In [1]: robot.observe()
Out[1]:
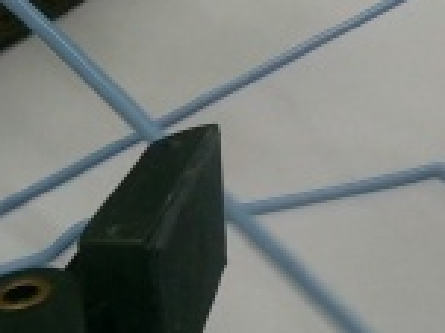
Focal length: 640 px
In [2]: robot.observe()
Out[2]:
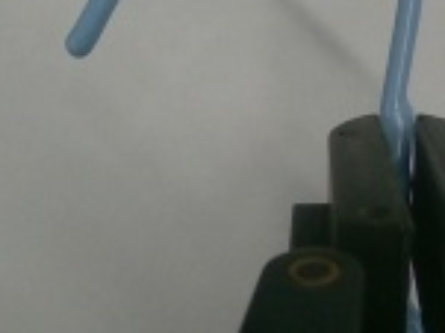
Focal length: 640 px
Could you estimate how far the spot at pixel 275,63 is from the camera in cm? 15.4
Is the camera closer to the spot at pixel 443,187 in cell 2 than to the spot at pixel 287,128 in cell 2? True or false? true
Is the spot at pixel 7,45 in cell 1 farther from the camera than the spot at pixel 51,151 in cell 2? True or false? true
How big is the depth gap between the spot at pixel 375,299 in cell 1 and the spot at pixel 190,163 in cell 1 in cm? 12.4
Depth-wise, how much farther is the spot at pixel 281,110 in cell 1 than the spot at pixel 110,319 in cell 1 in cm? 21.0
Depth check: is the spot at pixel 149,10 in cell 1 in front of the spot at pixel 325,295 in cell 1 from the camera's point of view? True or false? false
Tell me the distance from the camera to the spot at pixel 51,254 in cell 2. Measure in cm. 15.5
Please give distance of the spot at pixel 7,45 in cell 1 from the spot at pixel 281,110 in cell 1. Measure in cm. 18.1
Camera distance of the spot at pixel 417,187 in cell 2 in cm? 9.0
